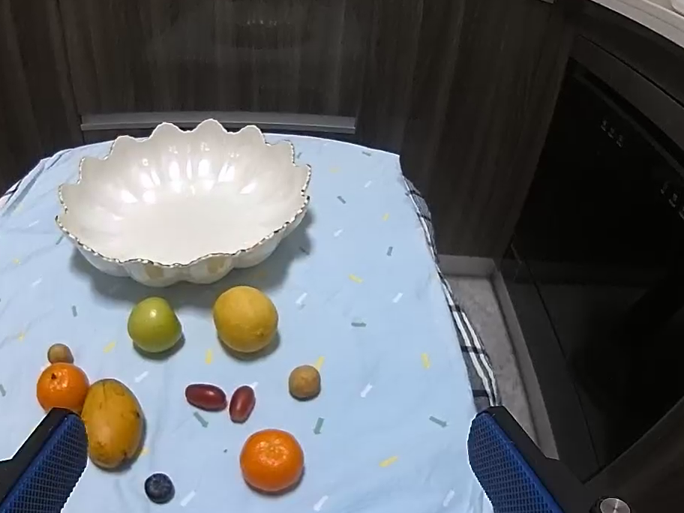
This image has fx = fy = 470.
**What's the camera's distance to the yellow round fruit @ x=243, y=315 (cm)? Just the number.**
38.1

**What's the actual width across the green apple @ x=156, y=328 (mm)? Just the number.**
44

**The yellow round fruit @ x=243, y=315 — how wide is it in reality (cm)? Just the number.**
5.3

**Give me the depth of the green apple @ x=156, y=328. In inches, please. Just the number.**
15.1

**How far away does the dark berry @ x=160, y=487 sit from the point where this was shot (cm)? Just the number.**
30.2

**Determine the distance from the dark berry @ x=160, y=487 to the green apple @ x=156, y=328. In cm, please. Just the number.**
13.7

